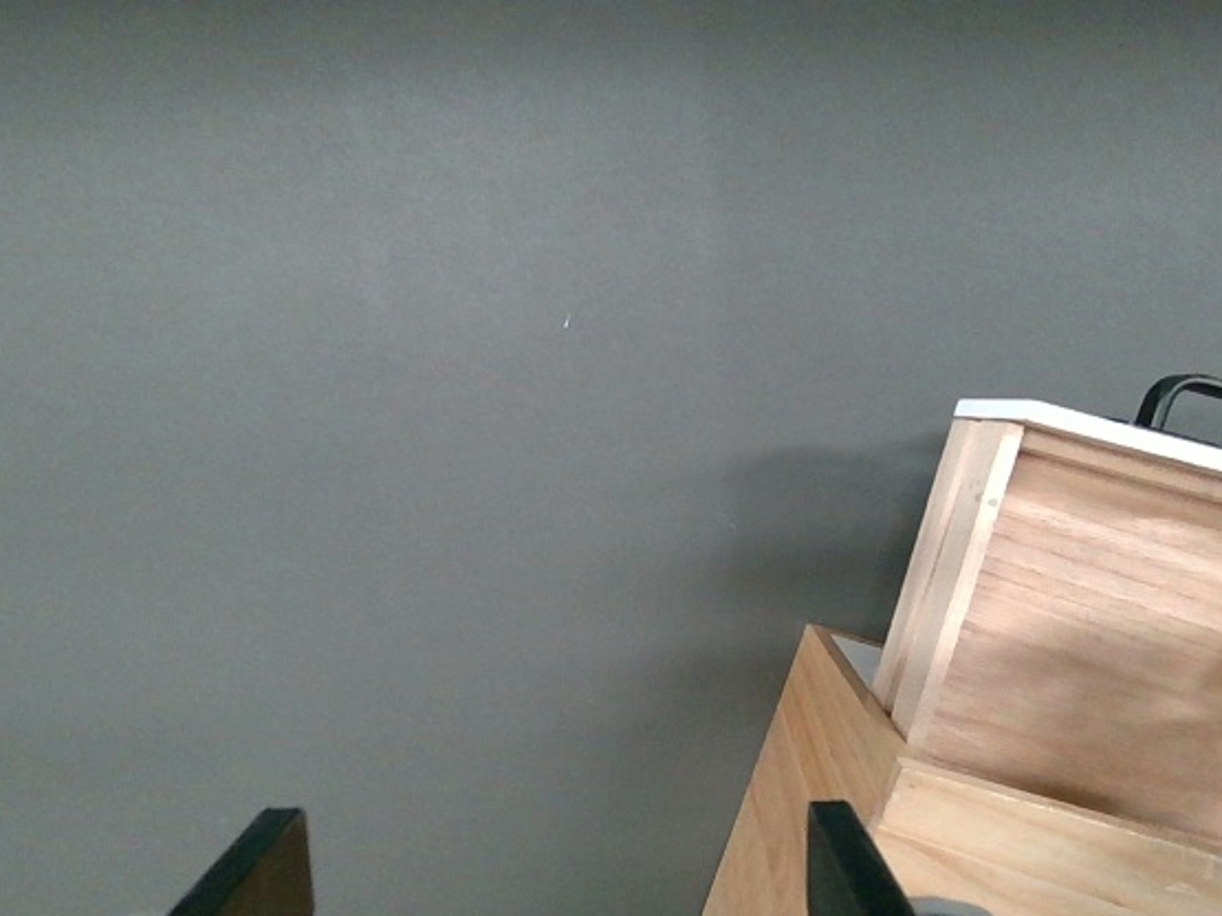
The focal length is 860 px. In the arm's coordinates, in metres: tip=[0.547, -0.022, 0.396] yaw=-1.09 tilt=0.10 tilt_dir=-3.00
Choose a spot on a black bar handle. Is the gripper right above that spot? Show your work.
Black bar handle: pixel (1170, 386)
Spot straight below the gripper: (621, 521)
Offset right in the picture ≈ 0.263 m
Offset up in the picture ≈ 0.084 m
Picture right, in the arm's axes = (cos(yaw), sin(yaw)) = (cos(-1.09), sin(-1.09)) = (0.462, -0.887)
Picture up, in the arm's axes = (-sin(yaw), cos(yaw)) = (0.887, 0.462)
Move = offset right * picture right + offset up * picture up = 0.263 * (0.462, -0.887) + 0.084 * (0.887, 0.462) = (0.196, -0.194) m
Target = tip + move = (0.547, -0.022) + (0.196, -0.194) = (0.743, -0.216) m
Length of the move = sqrt(0.196^2 + (-0.194)^2) = 0.276 m
Lined up (within 0.02 m)? 0.276 >= 0.02, so no
